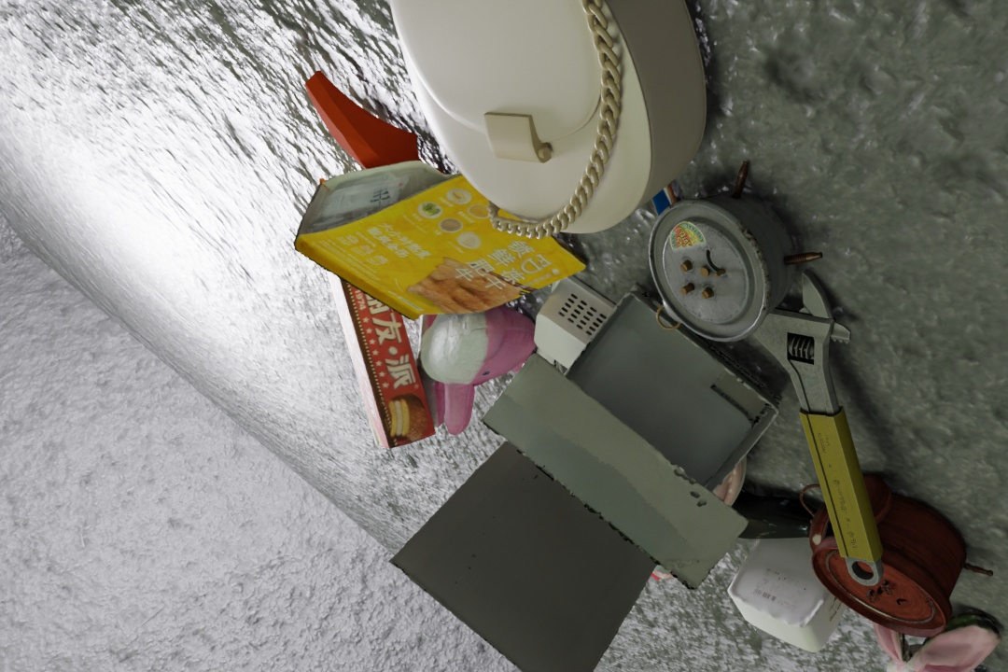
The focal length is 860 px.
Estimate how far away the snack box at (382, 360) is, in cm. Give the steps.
Opposite edges: (342, 280), (392, 447)
Real size ≈ 20.8 cm
Size in the image = sqrt((392 - 342)^2 + (447 - 280)^2) = 174 px
Distance = focal length * real size / size in the image = 860 * 20.8 / 174 = 102.8 cm
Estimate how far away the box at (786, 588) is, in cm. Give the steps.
Opposite edges: (743, 561), (841, 618)
Real size ≈ 11.7 cm
Size in the image = sqrt((841 - 743)^2 + (618 - 561)^2) = 113 px
Distance = focal length * real size / size in the image = 860 * 11.7 / 113 = 89.0 cm
